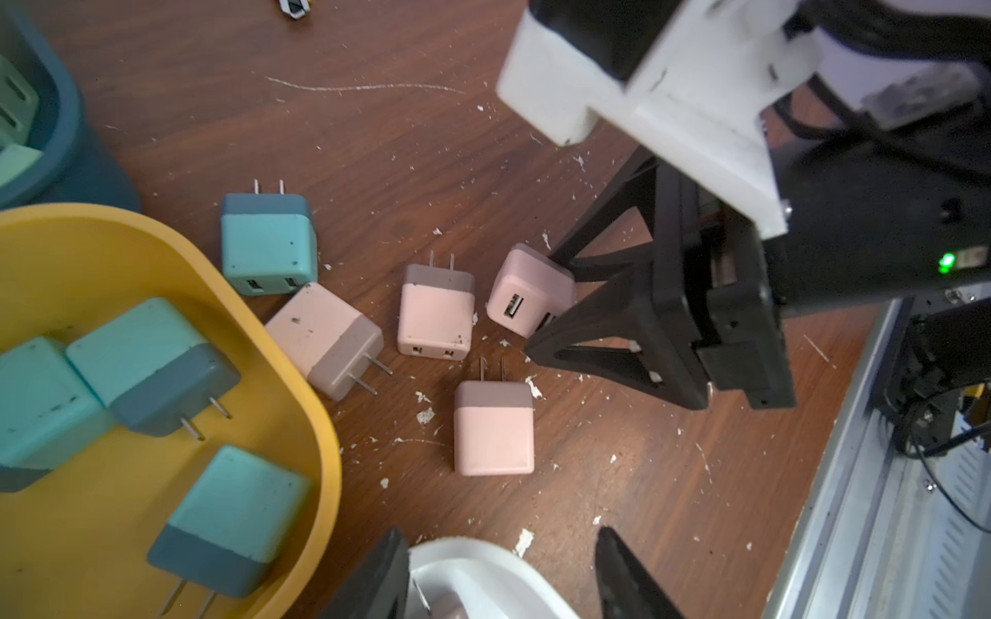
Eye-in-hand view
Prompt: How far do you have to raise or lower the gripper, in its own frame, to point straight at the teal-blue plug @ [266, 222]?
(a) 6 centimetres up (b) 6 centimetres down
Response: a

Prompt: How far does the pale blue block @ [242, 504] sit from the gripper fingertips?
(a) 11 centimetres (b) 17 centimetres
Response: a

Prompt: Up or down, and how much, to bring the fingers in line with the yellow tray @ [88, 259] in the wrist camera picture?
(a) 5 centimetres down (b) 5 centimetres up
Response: b

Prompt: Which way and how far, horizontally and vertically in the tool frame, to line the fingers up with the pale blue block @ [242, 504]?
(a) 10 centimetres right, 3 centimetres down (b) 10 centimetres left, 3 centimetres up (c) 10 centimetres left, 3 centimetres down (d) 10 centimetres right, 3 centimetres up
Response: c

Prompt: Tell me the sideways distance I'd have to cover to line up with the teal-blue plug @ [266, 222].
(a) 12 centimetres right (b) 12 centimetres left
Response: b

